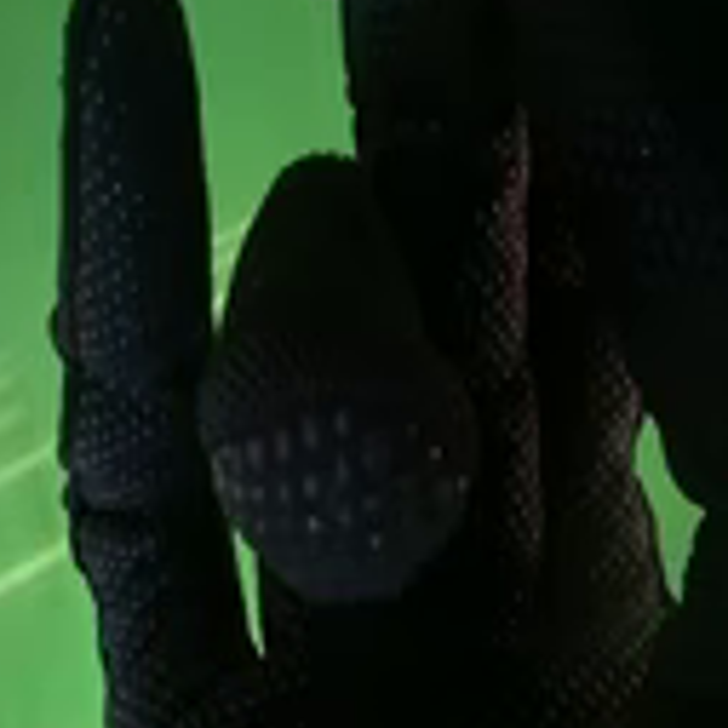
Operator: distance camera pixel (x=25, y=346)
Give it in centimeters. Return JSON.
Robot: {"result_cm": 69.7}
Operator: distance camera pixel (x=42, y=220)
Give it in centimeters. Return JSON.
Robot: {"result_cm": 68.6}
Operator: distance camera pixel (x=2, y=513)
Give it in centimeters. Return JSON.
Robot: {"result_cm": 71.6}
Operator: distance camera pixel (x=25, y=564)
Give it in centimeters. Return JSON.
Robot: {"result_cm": 72.9}
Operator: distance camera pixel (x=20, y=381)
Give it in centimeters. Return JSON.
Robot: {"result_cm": 70.2}
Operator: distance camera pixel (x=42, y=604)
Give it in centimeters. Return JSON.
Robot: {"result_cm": 74.0}
